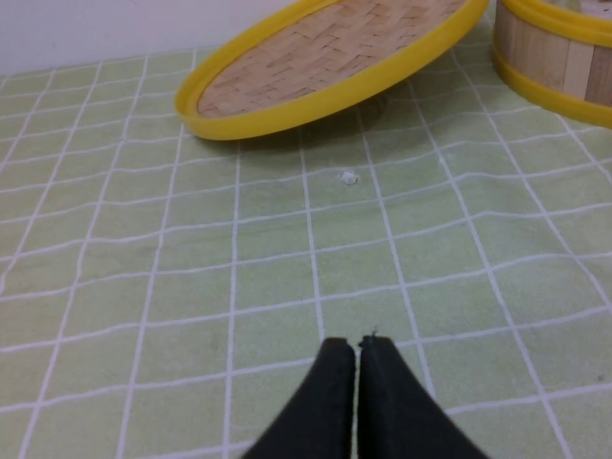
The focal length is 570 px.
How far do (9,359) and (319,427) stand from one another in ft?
0.933

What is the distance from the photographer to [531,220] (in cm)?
33.3

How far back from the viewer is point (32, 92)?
0.553 meters

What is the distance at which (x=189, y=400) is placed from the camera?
0.278 metres

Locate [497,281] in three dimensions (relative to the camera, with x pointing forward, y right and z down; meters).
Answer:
(0.302, 0.102, 0.028)

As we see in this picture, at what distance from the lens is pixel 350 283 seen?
31.8 cm

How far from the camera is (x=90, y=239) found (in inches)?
15.00

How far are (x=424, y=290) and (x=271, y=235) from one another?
0.342ft

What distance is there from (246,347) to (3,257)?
0.606 feet

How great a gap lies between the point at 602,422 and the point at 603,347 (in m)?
0.039

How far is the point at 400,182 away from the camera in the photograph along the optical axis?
1.240 feet

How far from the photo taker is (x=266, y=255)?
1.136ft

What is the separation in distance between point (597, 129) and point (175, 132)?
0.316 m

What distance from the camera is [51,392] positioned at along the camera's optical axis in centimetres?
29.4

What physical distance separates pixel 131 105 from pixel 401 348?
34.5 cm

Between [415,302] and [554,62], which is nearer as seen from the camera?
[415,302]

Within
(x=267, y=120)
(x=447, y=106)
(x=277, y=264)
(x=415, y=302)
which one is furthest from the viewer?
(x=447, y=106)

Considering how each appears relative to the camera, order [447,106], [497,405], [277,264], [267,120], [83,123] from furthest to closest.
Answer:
[83,123]
[447,106]
[267,120]
[277,264]
[497,405]

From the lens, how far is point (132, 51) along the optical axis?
0.588m

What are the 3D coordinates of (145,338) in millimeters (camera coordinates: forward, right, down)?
(311, -85, 58)

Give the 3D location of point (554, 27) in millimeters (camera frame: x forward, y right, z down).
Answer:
(382, 168, -137)

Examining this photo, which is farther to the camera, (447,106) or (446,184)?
(447,106)
